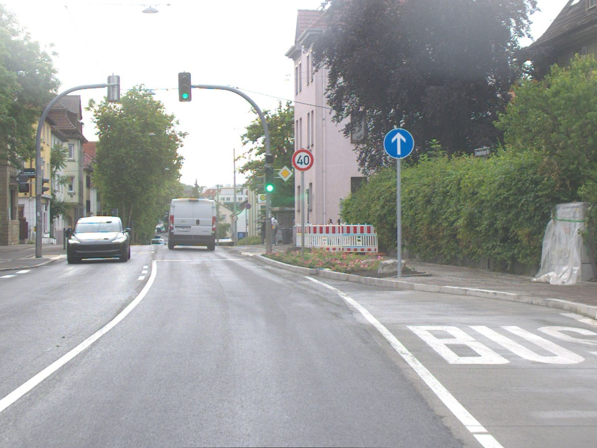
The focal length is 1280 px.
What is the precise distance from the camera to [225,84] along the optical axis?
4521 centimetres

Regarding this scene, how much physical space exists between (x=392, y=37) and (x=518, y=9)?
4783 mm

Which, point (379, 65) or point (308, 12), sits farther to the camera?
point (308, 12)

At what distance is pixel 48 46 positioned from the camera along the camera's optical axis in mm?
57812

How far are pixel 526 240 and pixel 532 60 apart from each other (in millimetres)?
23022

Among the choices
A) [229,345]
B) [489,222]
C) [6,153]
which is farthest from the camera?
[6,153]

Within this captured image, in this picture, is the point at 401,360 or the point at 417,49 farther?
the point at 417,49

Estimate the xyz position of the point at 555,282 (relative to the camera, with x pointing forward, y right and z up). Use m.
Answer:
(23.98, 4.79, -1.08)

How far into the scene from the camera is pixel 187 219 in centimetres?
5480

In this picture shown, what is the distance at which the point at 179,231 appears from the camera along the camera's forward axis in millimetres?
55069

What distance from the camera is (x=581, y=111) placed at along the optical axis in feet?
79.4

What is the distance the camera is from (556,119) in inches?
944

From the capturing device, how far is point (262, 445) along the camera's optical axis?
323 inches

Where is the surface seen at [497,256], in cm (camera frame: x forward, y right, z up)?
(2831, 439, -72)

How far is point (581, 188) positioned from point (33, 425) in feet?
56.5

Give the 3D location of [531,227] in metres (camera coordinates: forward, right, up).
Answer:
(25.88, 4.71, -0.06)

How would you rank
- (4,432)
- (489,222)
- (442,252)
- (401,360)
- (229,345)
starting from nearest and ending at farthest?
(4,432)
(401,360)
(229,345)
(489,222)
(442,252)

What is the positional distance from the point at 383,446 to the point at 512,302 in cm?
1258

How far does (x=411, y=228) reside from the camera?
3735 centimetres

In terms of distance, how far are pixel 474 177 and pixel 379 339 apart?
15.1 m

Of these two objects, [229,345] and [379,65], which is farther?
[379,65]

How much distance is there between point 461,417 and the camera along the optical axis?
9.35 metres

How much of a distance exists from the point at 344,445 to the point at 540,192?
57.7ft
